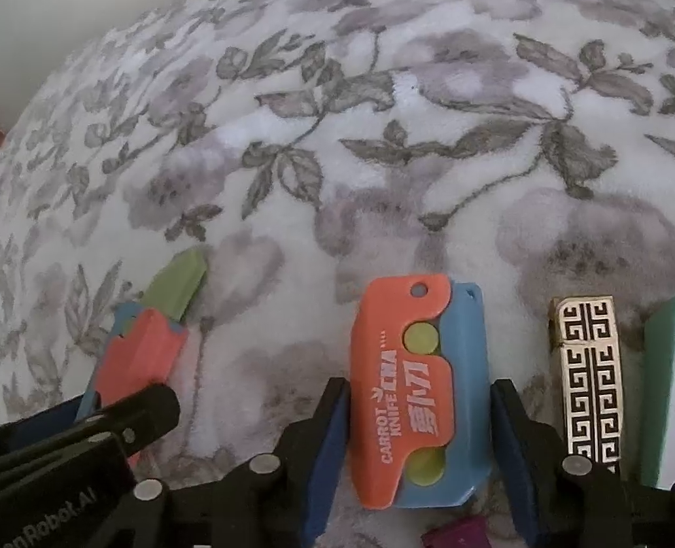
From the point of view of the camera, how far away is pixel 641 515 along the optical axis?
0.170ft

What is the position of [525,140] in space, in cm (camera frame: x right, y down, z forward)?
(7.8, -5.8, 15.1)

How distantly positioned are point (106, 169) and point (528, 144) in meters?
0.28

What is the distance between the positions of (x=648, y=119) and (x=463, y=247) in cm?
11.4

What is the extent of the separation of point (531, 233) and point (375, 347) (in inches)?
2.85

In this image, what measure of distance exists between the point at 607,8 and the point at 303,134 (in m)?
0.21

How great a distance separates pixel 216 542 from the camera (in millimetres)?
58

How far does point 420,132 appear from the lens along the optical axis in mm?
170

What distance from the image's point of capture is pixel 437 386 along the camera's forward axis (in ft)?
0.35

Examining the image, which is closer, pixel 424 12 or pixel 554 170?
pixel 554 170

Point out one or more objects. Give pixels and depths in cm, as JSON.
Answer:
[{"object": "teal-rimmed white tray", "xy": [662, 378], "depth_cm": 8.0}, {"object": "gold-and-black patterned lighter", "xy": [588, 384], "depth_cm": 9.7}]

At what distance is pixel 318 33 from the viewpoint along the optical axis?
0.777ft

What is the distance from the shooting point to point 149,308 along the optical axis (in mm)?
156

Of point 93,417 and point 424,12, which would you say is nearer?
point 93,417

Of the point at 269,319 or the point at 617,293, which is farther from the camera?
the point at 269,319

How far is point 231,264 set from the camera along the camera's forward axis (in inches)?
6.95

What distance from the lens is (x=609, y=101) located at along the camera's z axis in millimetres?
145

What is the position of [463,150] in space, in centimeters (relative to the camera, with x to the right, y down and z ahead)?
(5.2, -5.3, 15.9)
